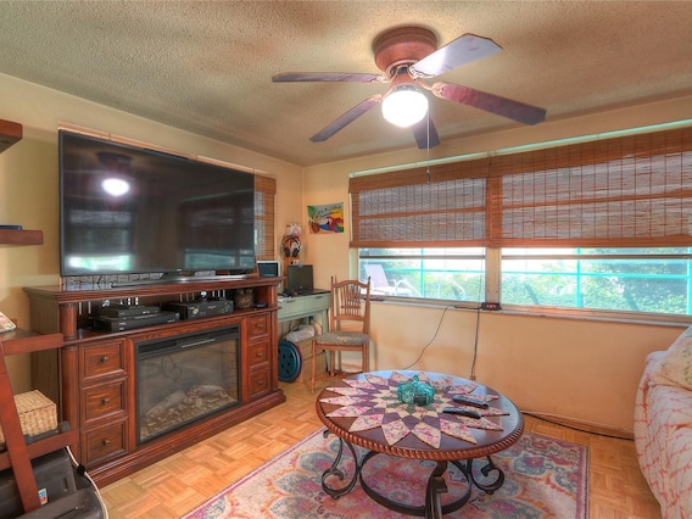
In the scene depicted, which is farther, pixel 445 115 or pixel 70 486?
pixel 445 115

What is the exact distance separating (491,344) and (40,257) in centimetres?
334

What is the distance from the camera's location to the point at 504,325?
3088 millimetres

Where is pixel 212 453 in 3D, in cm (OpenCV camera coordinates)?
(-86, 124, 233)

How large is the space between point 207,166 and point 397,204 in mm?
1802

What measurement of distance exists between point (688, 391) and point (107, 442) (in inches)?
122

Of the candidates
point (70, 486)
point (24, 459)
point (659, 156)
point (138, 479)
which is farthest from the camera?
point (659, 156)

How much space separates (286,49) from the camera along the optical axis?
6.02 ft

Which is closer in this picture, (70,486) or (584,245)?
(70,486)

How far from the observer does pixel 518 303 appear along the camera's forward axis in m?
3.17

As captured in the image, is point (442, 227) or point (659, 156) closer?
point (659, 156)

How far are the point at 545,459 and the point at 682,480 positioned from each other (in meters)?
0.99

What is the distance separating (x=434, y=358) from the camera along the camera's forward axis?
3.42 meters

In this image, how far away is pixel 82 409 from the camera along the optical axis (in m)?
1.95

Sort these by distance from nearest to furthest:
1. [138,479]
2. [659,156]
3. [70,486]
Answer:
[70,486], [138,479], [659,156]

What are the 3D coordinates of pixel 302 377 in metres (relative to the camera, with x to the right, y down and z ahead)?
(-0.43, 1.16, 3.63)

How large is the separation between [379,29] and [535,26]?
0.70m

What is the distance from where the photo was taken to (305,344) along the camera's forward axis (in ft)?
12.0

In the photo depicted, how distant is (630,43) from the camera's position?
1.82 meters

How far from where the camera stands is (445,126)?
2984mm

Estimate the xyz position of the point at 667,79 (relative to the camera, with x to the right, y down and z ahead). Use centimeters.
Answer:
(189, -106, 223)

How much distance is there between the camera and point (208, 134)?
123 inches

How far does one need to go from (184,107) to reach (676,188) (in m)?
3.40
